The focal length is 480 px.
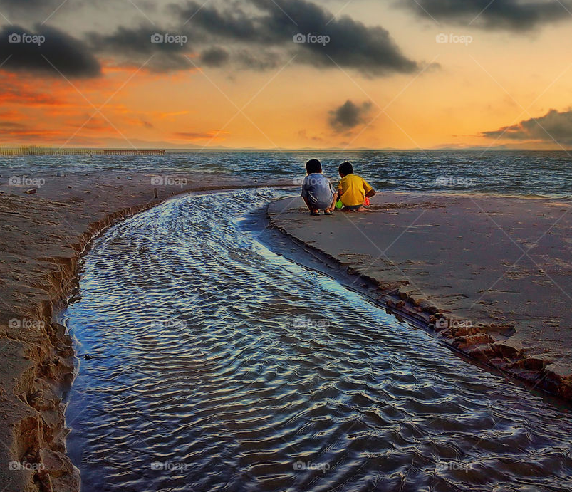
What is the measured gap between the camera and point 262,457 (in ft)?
10.8

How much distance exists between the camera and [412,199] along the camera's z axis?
18.5 m

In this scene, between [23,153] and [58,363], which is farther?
[23,153]

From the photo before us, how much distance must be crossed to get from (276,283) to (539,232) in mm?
6590

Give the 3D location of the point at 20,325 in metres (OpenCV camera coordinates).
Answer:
(-2.85, 0.85, 5.20)

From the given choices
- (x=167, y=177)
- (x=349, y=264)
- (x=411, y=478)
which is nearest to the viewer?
(x=411, y=478)

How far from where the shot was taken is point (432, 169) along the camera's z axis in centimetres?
4420

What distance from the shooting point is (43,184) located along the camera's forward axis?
72.0ft

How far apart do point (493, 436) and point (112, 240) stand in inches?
403

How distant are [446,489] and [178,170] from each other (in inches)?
1570

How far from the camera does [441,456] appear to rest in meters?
3.25

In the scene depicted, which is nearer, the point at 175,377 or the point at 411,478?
the point at 411,478

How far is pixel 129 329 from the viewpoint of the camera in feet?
19.2

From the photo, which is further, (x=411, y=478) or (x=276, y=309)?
(x=276, y=309)

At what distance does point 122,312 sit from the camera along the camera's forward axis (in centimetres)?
645

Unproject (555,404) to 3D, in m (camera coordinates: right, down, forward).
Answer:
(2.25, 1.33, 3.91)

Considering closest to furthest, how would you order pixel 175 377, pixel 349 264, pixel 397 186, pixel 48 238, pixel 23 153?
pixel 175 377 → pixel 349 264 → pixel 48 238 → pixel 397 186 → pixel 23 153

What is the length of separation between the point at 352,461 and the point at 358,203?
11.6m

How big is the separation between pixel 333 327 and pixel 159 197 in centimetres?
1685

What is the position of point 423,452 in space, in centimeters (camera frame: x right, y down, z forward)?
(97, 145, 330)

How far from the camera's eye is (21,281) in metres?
6.60

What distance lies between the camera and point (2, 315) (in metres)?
5.21

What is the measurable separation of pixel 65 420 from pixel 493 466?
10.7ft
